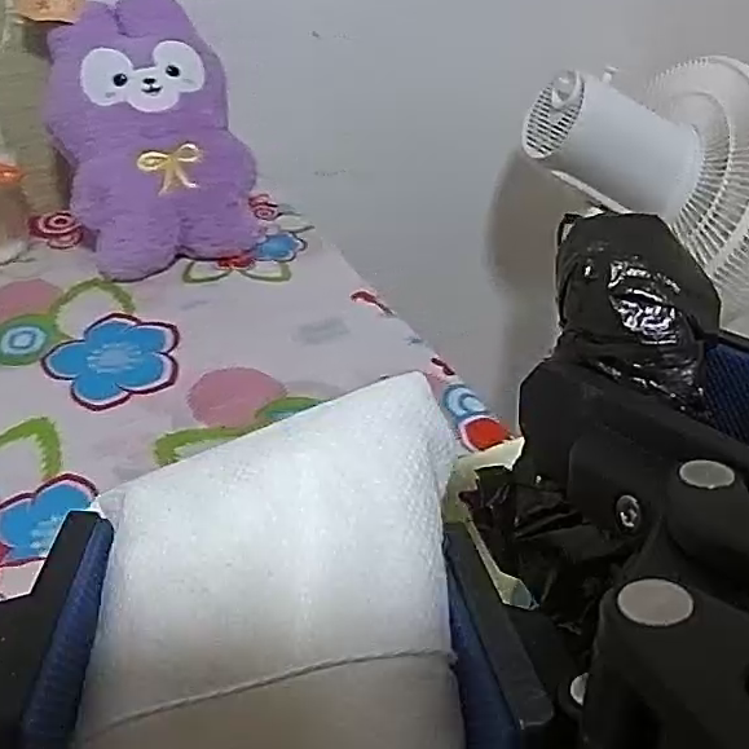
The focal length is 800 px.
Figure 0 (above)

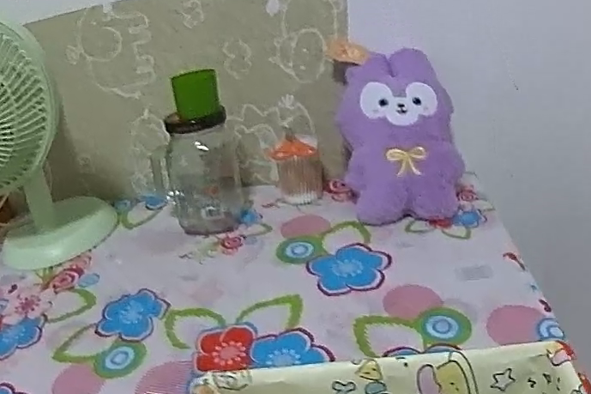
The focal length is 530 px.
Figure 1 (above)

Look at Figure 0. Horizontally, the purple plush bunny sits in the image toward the left.
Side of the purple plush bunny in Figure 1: right.
